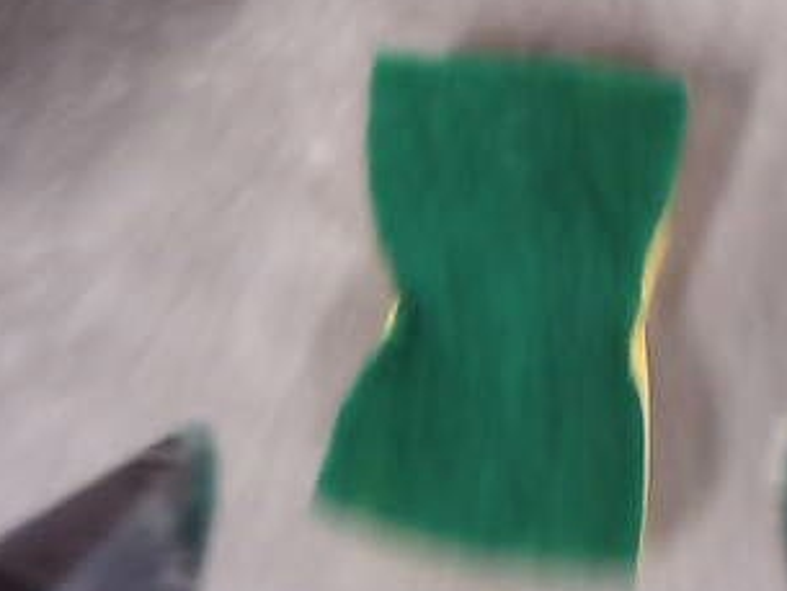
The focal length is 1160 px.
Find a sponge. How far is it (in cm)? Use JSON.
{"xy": [488, 437], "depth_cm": 23.0}
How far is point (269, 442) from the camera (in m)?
0.272
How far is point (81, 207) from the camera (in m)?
0.288
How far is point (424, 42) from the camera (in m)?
0.276
